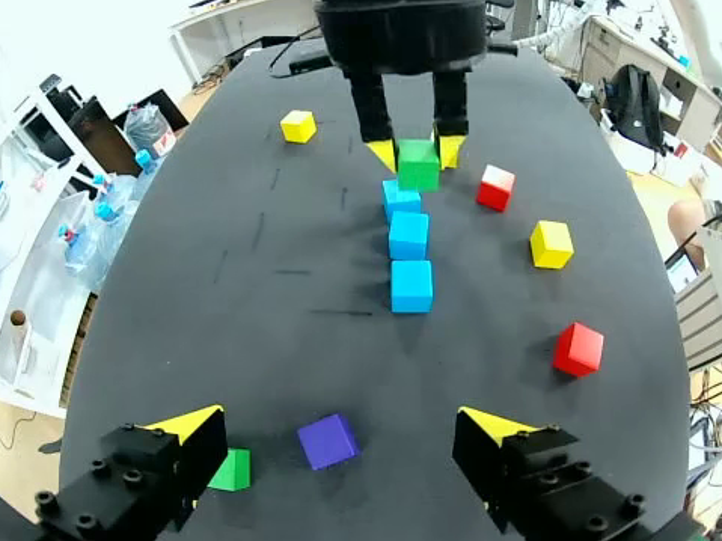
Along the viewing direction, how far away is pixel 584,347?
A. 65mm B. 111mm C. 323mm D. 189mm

D

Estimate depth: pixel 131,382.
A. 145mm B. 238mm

B

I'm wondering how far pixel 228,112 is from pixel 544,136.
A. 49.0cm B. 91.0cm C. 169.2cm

A

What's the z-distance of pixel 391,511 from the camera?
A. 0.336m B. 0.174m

B

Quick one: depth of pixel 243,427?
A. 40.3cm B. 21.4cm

B

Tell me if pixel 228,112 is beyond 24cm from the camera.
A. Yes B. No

A

